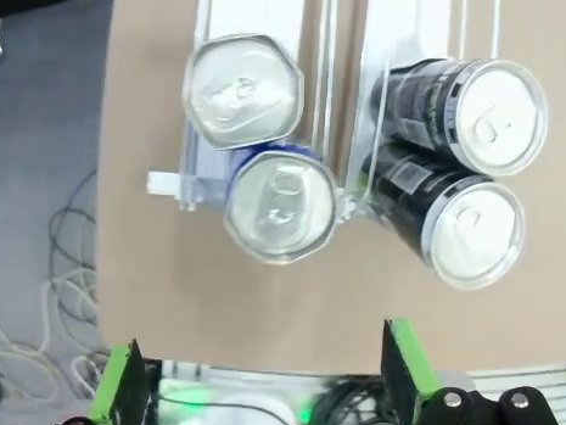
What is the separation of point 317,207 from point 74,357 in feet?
4.87

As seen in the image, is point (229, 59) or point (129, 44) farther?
point (129, 44)

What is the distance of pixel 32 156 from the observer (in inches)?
47.04

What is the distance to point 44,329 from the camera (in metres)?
1.34

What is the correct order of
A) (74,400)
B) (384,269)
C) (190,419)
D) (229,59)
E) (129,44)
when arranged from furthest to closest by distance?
(74,400) > (190,419) > (384,269) > (129,44) > (229,59)

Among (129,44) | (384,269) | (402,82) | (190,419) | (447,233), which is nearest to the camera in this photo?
(447,233)

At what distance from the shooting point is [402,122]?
25.5cm

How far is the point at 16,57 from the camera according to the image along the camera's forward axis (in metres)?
1.12

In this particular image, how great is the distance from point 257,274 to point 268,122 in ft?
0.64

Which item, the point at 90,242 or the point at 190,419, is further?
the point at 90,242

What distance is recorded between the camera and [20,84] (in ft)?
3.74

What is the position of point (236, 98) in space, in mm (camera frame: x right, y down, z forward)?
(-19, -48, 180)

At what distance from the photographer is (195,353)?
372mm

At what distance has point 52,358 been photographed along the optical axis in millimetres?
1369

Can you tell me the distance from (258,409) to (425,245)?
403 mm

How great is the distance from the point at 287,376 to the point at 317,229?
405 millimetres

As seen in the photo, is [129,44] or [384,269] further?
[384,269]

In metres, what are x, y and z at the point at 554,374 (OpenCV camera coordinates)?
(0.462, 0.268, 0.611)

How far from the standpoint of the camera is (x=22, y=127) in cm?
117.0

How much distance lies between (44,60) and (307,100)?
1151 millimetres

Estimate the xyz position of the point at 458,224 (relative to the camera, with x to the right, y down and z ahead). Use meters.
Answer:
(0.084, 0.006, 0.201)

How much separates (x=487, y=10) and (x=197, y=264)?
323 millimetres

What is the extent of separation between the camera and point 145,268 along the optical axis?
0.35 meters
